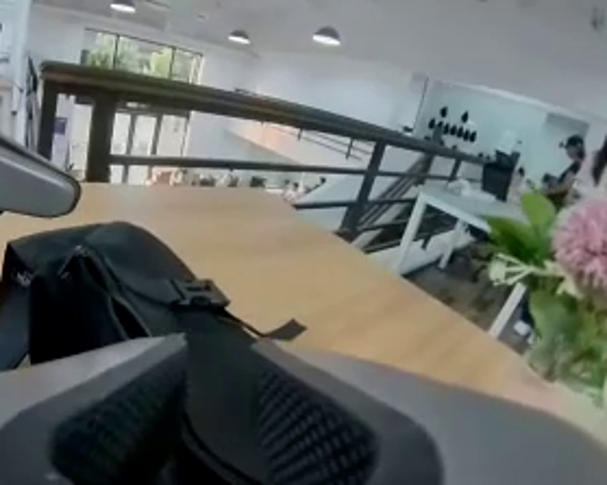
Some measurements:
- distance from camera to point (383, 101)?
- Around 5.91 m.
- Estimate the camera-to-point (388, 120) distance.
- Around 6.00 m.
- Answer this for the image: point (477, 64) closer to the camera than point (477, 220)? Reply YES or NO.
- NO.
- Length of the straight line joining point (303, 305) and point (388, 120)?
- Around 6.18 m.
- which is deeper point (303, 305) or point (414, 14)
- Point (414, 14).
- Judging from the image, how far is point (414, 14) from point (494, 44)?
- Around 1.50 m.
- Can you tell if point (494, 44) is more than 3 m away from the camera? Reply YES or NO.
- YES.
